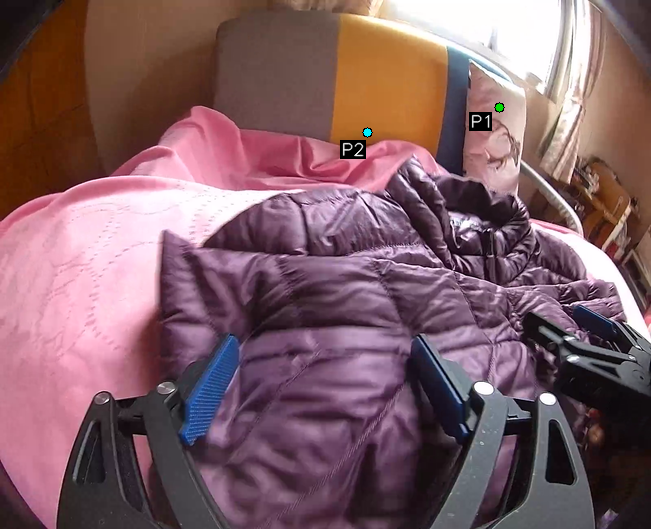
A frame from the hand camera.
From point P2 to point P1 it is 48.3 centimeters.
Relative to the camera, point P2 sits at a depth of 69.5 centimeters.
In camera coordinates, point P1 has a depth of 55.2 centimeters.
